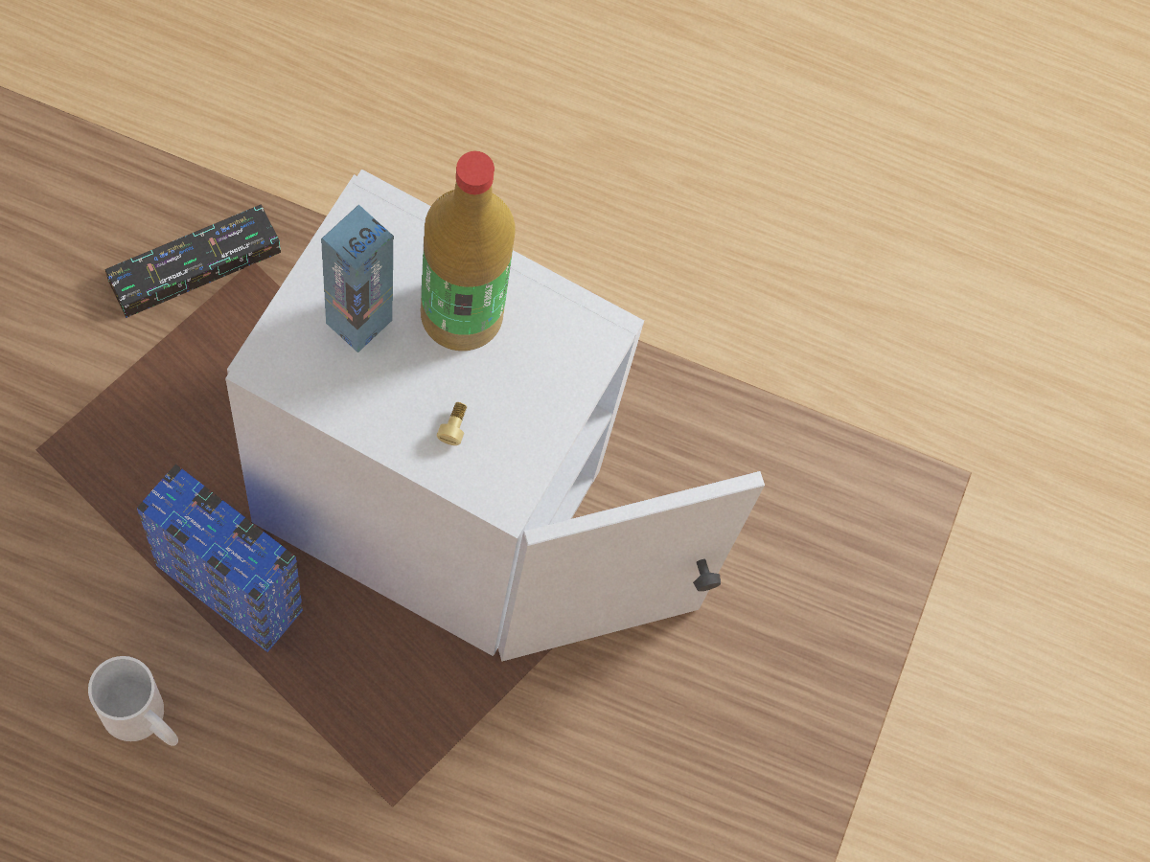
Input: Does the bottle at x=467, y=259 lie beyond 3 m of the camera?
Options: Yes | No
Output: No
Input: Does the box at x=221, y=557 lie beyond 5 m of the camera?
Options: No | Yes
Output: No
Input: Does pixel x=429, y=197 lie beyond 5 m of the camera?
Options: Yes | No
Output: No
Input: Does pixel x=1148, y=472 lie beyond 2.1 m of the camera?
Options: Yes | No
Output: Yes
